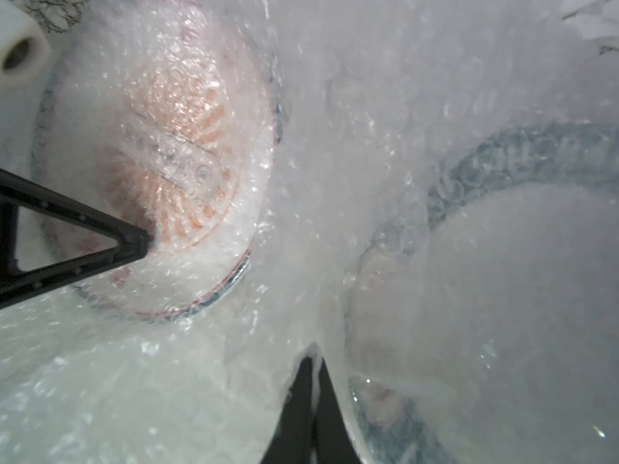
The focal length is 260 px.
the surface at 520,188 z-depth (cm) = 11.8
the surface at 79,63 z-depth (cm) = 18.0
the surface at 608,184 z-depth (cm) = 11.0
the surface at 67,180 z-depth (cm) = 17.7
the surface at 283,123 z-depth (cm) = 15.3
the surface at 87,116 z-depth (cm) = 17.9
